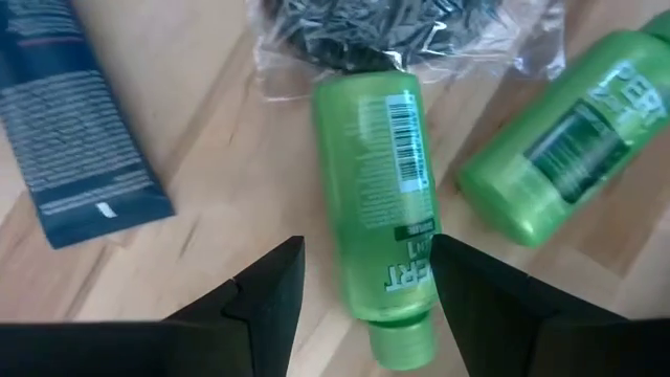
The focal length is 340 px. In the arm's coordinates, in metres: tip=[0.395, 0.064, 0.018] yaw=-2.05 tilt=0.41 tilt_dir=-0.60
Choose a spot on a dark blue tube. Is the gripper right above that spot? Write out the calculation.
Dark blue tube: at (72, 115)
Spot straight below the gripper: (374, 246)
Error right in the image ≈ -0.102 m
Error up in the image ≈ 0.044 m
Image right, in the arm's axes = (cos(yaw), sin(yaw)) = (cos(-2.05), sin(-2.05)) = (-0.461, -0.887)
Image up, in the arm's axes = (-sin(yaw), cos(yaw)) = (0.887, -0.461)
Move = error right × image right + error up × image up = -0.102 × (-0.461, -0.887) + 0.044 × (0.887, -0.461) = (0.086, 0.070) m
Target = tip + move = (0.395, 0.064) + (0.086, 0.070) = (0.481, 0.134) m
Distance to move = √(0.086² + 0.070²) = 0.111 m
Lined up (within 0.02 m)? 0.111 ≥ 0.02, so no
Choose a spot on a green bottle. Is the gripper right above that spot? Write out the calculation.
Green bottle: at (379, 199)
Spot straight below the gripper: (374, 246)
Error right in the image ≈ 0.001 m
Error up in the image ≈ 0.015 m
Image right, in the arm's axes = (cos(yaw), sin(yaw)) = (cos(-2.05), sin(-2.05)) = (-0.461, -0.887)
Image up, in the arm's axes = (-sin(yaw), cos(yaw)) = (0.887, -0.461)
Move = error right × image right + error up × image up = 0.001 × (-0.461, -0.887) + 0.015 × (0.887, -0.461) = (0.013, -0.008) m
Target = tip + move = (0.395, 0.064) + (0.013, -0.008) = (0.408, 0.056) m
Distance to move = √(0.013² + (-0.008)²) = 0.015 m
Lined up (within 0.02 m)? 0.015 < 0.02, so yes
